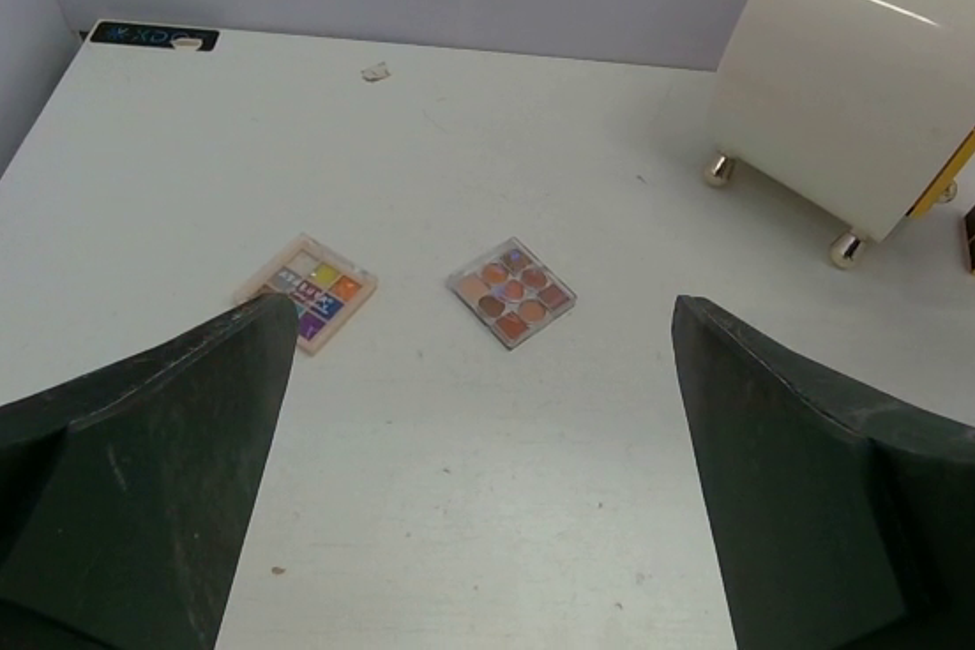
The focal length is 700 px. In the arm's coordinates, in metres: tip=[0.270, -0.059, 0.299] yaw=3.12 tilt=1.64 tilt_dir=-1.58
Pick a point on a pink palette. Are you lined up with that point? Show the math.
Pink palette: pixel (325, 287)
Going straight down, the gripper lands at: (412, 643)
Gap right in the picture ≈ -0.083 m
Gap up in the picture ≈ 0.217 m
Picture right, in the arm's axes = (cos(yaw), sin(yaw)) = (cos(3.12), sin(3.12)) = (-1.000, 0.022)
Picture up, in the arm's axes = (-sin(yaw), cos(yaw)) = (-0.022, -1.000)
Move = gap right × picture right + gap up × picture up = -0.083 × (-1.000, 0.022) + 0.217 × (-0.022, -1.000) = (0.078, -0.219) m
Goal = tip + move = (0.270, -0.059) + (0.078, -0.219) = (0.348, -0.278) m
Length of the move = √(0.078² + (-0.219)²) = 0.232 m
Lined up (within 0.02 m)? 0.232 ≥ 0.02, so no
